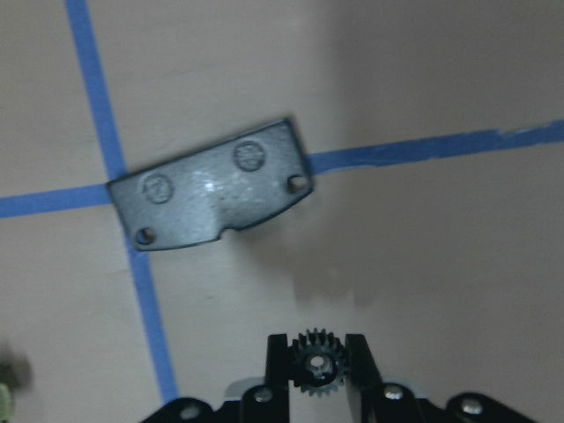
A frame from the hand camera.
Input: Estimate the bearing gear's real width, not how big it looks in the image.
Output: 18 millimetres
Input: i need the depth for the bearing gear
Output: 143 millimetres
